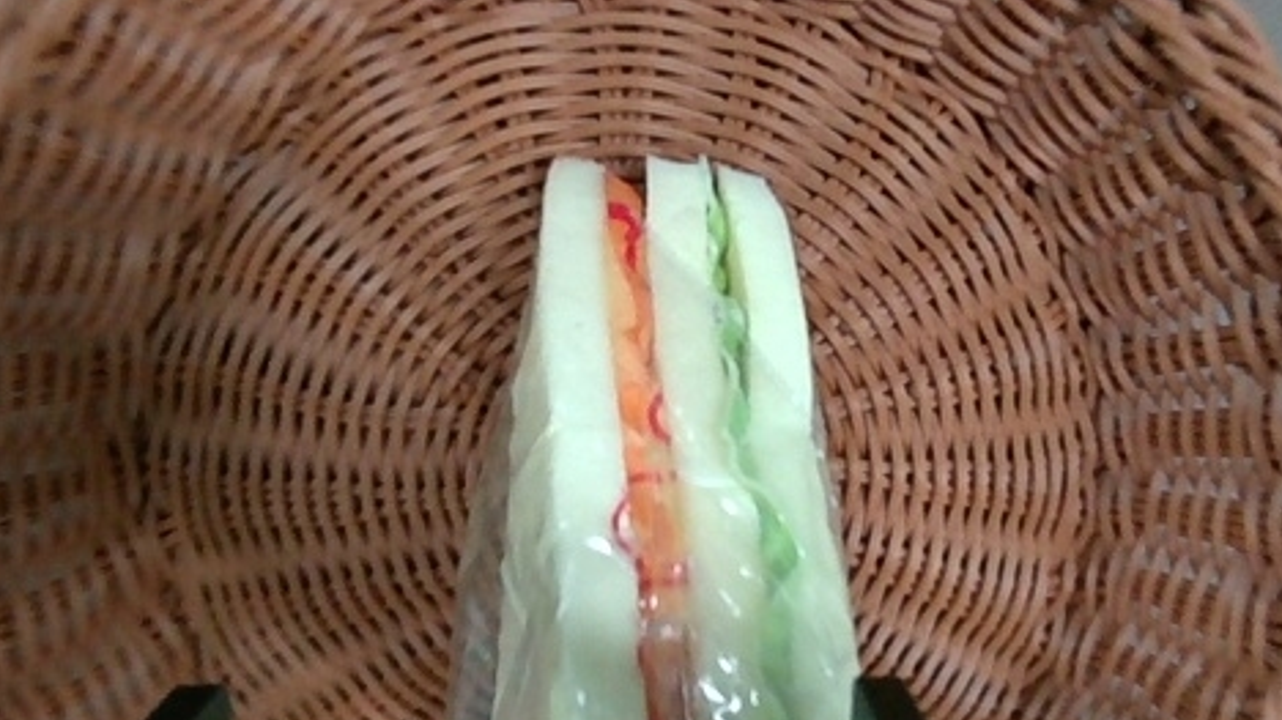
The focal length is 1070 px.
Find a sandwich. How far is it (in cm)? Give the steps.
Location: (661, 639)
Endpoints: (501, 596), (846, 576)
Size in pixels = sqrt((846 - 501)^2 + (596 - 576)^2) = 346 px
Actual size ≈ 5.6 cm
Distance = focal length * actual size / size in pixels = 1070 * 5.6 / 346 = 17.3 cm
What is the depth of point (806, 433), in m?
0.185
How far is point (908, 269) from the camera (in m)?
0.230
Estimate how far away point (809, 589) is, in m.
0.170
